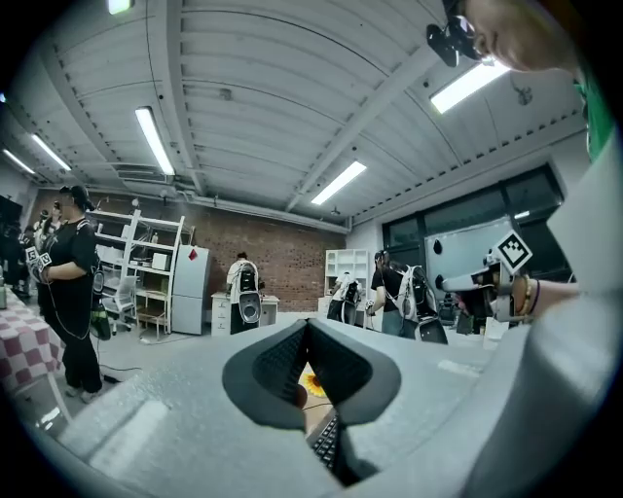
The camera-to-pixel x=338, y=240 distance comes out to 415 centimeters.
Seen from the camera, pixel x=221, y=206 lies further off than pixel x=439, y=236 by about 50 centimeters.
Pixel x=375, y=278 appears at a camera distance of 128 centimeters.
